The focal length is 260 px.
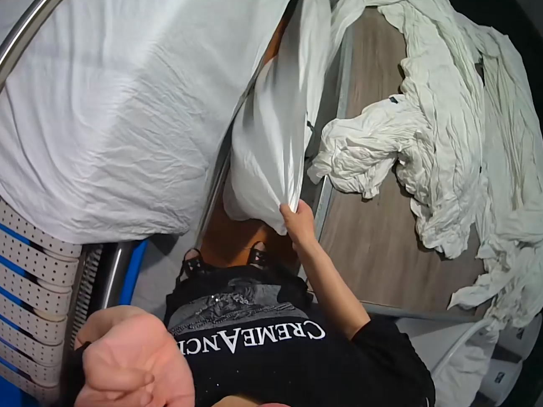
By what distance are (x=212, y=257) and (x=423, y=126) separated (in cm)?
118.1

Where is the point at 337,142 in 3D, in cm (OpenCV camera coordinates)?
(24.3, -21.7, 89.9)

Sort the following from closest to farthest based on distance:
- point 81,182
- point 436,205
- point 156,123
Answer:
1. point 81,182
2. point 156,123
3. point 436,205

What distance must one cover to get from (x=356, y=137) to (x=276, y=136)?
0.29 metres

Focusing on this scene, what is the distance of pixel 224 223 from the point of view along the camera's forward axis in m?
1.37

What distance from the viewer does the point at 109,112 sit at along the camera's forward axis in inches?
15.30

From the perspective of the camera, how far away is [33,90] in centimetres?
31.6

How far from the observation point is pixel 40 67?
0.32 metres

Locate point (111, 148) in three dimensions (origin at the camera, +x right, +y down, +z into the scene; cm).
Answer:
(-29.7, -10.4, 41.0)

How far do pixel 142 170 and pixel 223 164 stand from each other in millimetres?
847

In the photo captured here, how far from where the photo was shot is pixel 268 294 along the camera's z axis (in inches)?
16.69

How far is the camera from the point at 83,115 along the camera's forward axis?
36.3 centimetres

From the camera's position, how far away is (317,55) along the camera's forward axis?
0.95 m

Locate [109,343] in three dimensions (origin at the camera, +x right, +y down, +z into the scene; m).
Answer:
(-0.106, 0.100, 0.133)

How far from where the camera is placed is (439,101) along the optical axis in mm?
899

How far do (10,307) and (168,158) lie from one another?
21.35 inches

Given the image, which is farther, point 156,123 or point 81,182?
point 156,123

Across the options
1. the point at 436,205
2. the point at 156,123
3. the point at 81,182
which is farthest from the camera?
the point at 436,205

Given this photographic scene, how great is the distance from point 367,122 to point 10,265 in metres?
1.14

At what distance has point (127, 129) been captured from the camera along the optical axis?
44.2 cm

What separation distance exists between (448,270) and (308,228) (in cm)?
98.5
